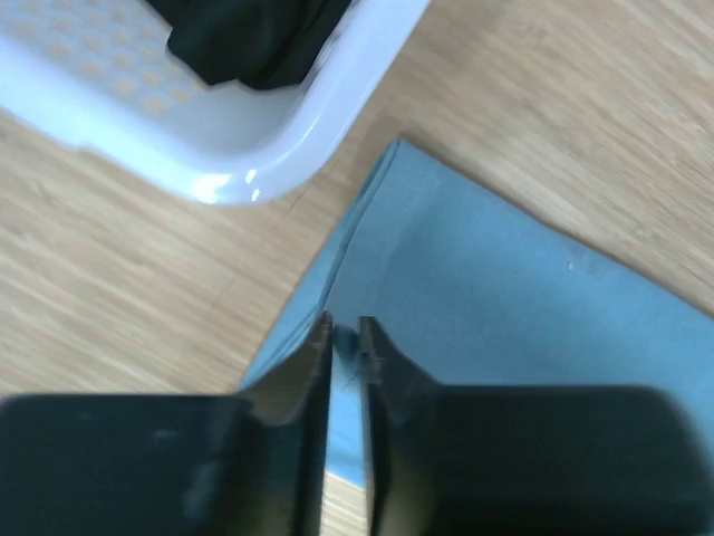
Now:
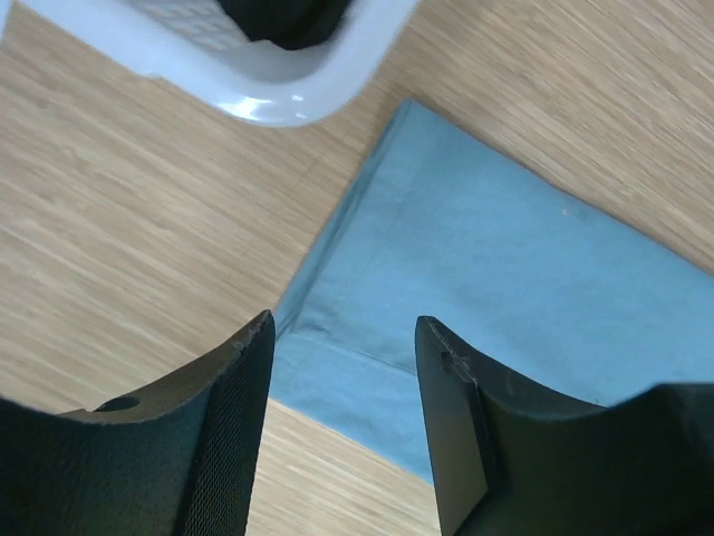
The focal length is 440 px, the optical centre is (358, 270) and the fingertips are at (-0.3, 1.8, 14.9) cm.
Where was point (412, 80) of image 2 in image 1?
[403, 111]
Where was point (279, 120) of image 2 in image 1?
[240, 198]
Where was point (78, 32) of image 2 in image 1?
out of view
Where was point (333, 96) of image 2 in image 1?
[295, 171]
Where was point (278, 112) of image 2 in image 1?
[238, 188]
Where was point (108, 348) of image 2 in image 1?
[91, 383]
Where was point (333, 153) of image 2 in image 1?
[317, 189]
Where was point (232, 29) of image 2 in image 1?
[184, 76]
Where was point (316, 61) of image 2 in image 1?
[281, 121]
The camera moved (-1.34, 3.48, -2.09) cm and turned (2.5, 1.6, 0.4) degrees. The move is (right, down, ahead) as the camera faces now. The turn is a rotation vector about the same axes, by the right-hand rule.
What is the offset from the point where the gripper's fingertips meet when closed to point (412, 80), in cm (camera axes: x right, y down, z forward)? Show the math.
Match in image 1: (403, 111)
Lens distortion: small
With the camera's turn undone = (403, 111) rotated by (-2.5, -1.6, -0.4) degrees = (389, 132)
Shift in y = 132 − 80 = 52 px
Pixels from centre = 132 − 270 = -138 px
Depth = (focal length × move down − pixels from centre × move ahead) / shift = (440 × 3.48 − (-138) × (-2.09)) / 52 = (1531.2 − 288.42) / 52 = 1242.78 / 52 = 23.9 cm
Right of the camera = (x − centre x) × depth / focal length = (412 − 358) × 23.9 / 440 = 2.9 cm
Down from the camera = (y − centre y) × depth / focal length = (80 − 270) × 23.9 / 440 = -10.3 cm
From the fingertips = (right, down, depth) − fingertips = (2.9, -10.3, 23.9) − (-0.3, 1.8, 14.9) = (3.2, -12.1, 9.0) cm
Between the fingers? no
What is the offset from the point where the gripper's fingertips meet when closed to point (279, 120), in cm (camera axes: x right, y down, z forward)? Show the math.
Match in image 1: (240, 198)
Lens distortion: small
With the camera's turn undone = (240, 198) rotated by (-2.5, -1.6, -0.4) degrees = (227, 218)
Shift in y = 218 − 120 = 98 px
Pixels from centre = 218 − 270 = -52 px
Depth = (focal length × move down − pixels from centre × move ahead) / shift = (440 × 3.48 − (-52) × (-2.09)) / 98 = (1531.2 − 108.68) / 98 = 1422.52 / 98 = 14.5 cm
Right of the camera = (x − centre x) × depth / focal length = (279 − 358) × 14.5 / 440 = -2.6 cm
Down from the camera = (y − centre y) × depth / focal length = (120 − 270) × 14.5 / 440 = -4.9 cm
From the fingertips = (right, down, depth) − fingertips = (-2.6, -4.9, 14.5) − (-0.3, 1.8, 14.9) = (-2.3, -6.7, -0.4) cm
Between the fingers? no
